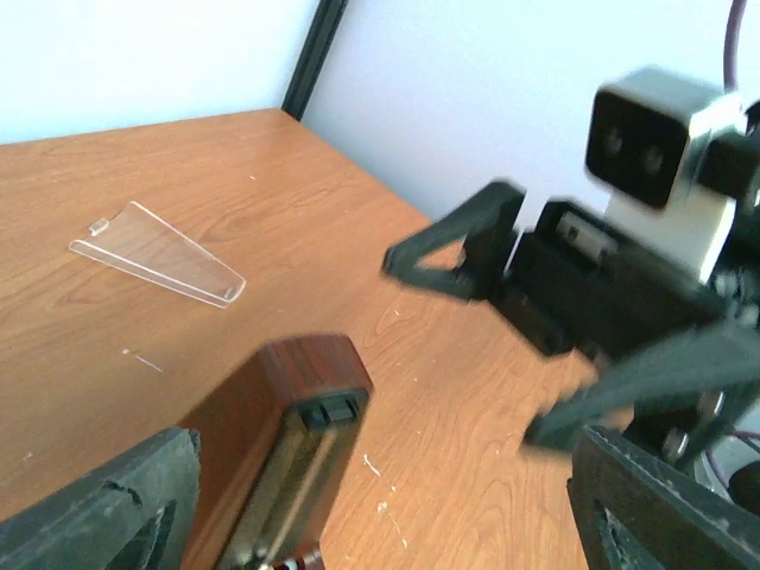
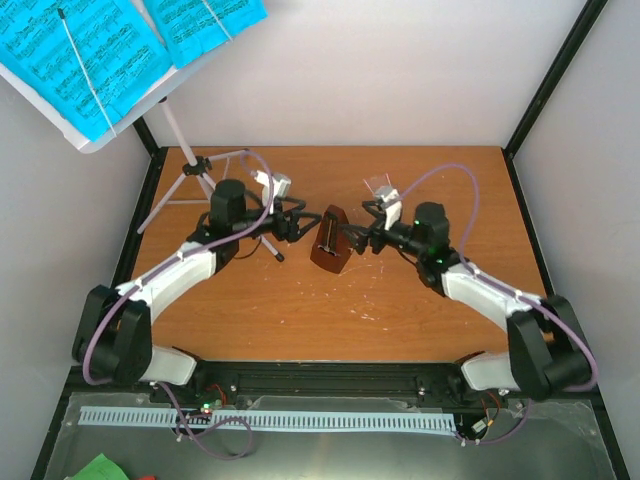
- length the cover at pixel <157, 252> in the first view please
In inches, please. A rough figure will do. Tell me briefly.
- Probably 5 inches.
